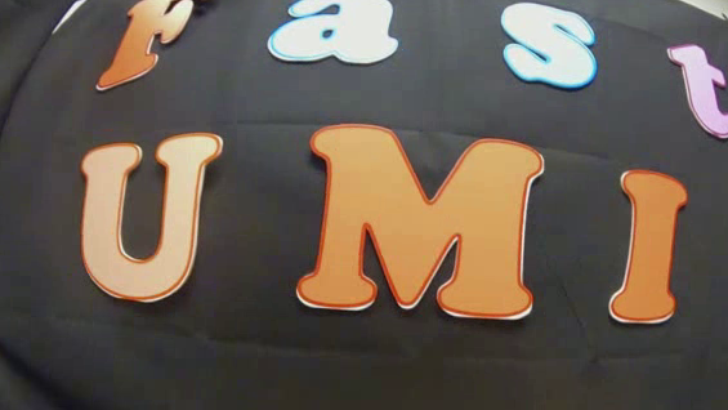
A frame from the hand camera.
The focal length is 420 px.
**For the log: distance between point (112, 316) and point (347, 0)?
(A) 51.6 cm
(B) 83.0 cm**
B

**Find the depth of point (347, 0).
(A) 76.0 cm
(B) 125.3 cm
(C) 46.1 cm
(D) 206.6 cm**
A

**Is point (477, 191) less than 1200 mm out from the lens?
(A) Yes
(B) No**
A

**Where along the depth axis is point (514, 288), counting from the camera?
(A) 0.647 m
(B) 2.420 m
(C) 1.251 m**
A

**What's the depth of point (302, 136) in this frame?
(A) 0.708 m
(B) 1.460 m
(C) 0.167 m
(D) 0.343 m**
A

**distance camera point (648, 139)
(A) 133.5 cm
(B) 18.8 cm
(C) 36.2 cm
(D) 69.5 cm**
D

